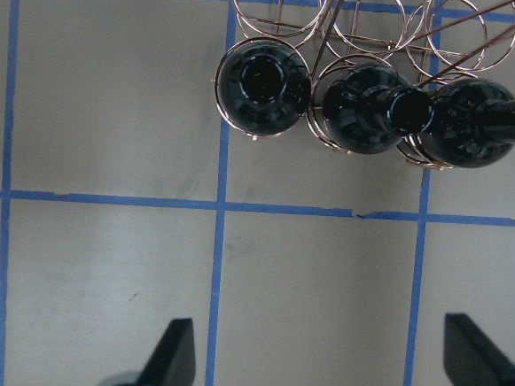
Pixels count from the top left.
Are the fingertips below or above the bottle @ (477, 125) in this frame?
below
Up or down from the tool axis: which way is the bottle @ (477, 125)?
up
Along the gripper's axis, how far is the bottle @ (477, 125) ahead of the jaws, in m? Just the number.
0.145
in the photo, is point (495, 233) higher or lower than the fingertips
higher
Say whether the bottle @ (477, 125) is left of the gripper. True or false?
false
